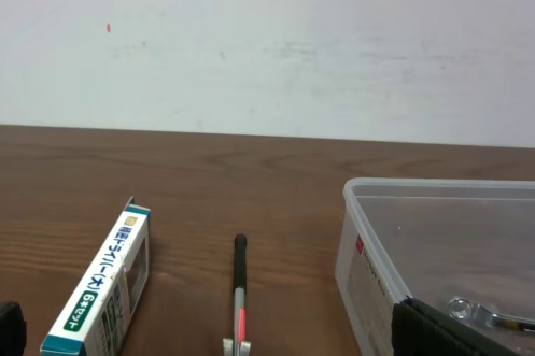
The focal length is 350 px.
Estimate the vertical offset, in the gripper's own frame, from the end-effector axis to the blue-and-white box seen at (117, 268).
Down 7.6 centimeters
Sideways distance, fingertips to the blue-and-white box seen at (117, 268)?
Left 6.8 centimeters
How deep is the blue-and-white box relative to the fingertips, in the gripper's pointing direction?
11.8 centimeters
